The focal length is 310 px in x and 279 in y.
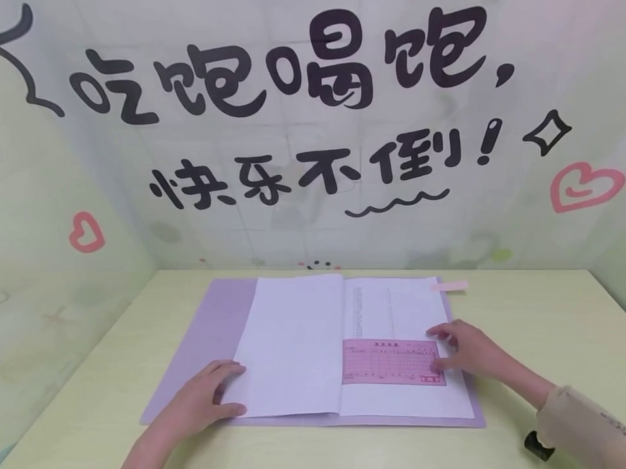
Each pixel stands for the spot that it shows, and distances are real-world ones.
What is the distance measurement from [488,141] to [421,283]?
335mm

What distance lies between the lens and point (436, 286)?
2.087ft

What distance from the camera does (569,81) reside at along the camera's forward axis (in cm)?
41.4

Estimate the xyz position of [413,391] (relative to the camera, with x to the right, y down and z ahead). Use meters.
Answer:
(0.156, 0.269, 0.472)

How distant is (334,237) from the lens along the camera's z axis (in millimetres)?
670

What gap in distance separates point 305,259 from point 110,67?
487 mm

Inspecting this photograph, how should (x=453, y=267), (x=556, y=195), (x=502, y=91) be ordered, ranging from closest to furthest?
1. (x=502, y=91)
2. (x=556, y=195)
3. (x=453, y=267)

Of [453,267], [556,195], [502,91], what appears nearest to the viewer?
[502,91]

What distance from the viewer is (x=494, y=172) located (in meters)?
0.52

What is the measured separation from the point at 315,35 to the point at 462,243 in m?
0.50

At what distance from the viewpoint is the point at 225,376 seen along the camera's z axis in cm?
49.2

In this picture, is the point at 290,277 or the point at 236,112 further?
the point at 290,277

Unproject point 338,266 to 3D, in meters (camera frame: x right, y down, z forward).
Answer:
(0.060, 0.082, 0.727)

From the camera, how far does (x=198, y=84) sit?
471mm

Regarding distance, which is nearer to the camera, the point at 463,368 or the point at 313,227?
the point at 463,368

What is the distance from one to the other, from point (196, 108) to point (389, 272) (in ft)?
1.66

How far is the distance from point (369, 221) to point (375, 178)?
4.35 inches

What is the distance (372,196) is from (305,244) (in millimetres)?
194

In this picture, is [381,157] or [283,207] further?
[283,207]

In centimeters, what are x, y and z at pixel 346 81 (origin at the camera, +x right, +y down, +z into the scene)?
(4.9, -24.4, 44.5)

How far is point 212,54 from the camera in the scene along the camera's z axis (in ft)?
1.45

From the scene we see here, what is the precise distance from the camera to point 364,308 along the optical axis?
60.9 cm

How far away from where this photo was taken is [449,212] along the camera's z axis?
595 millimetres
